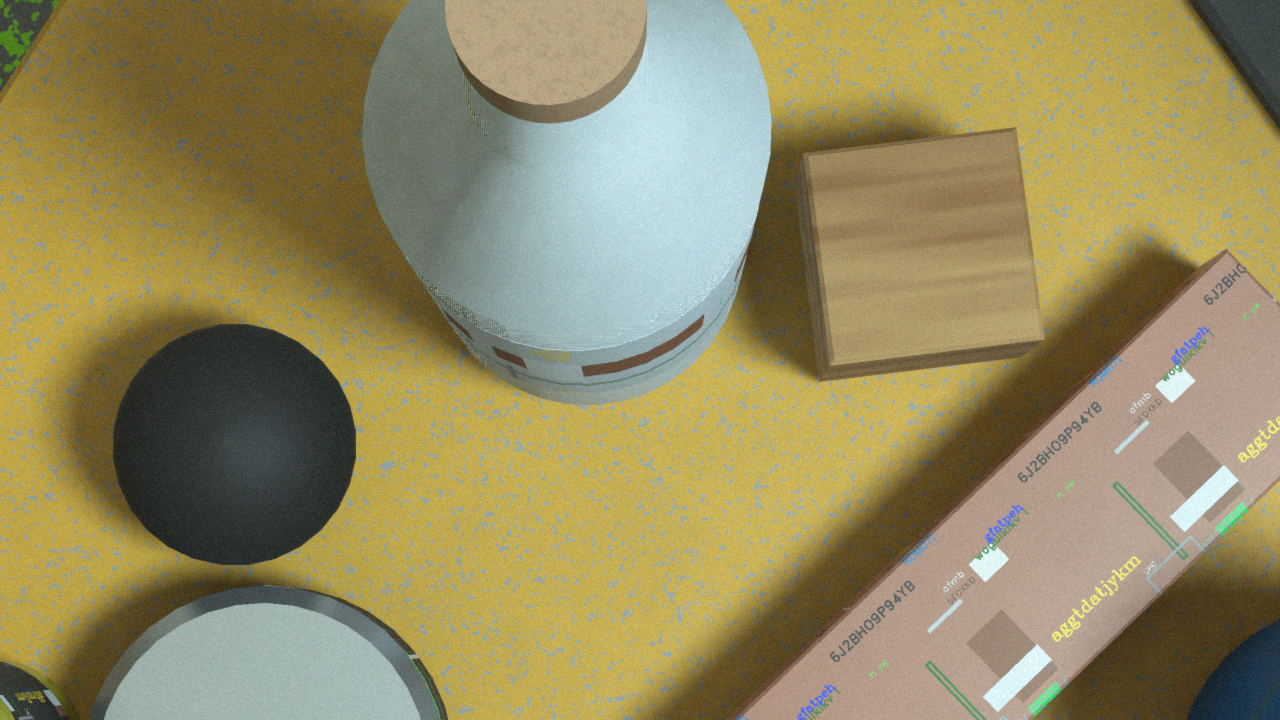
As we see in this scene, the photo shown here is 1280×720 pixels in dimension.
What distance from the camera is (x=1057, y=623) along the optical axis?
715mm

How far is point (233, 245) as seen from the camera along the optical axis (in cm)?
76.0

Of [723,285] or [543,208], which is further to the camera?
[723,285]

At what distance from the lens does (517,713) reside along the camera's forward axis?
2.461 ft

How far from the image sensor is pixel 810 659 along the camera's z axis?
0.714m

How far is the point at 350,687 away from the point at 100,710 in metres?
0.058

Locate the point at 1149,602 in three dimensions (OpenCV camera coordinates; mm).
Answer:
(118, 56, 715)

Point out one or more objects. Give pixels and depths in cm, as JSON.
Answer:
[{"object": "cube", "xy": [918, 254], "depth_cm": 71.0}]

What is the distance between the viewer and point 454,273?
1.850 feet

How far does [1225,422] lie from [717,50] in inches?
8.45

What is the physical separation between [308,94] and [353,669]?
14.6cm

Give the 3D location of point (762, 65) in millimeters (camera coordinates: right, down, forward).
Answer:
(30, -73, 764)

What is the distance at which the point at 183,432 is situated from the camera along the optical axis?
70.0cm

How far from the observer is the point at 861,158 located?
28.01 inches

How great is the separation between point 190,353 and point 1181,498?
231 millimetres

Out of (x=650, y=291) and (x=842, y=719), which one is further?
(x=842, y=719)

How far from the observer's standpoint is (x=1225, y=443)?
71.8 cm

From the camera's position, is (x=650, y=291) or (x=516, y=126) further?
(x=650, y=291)
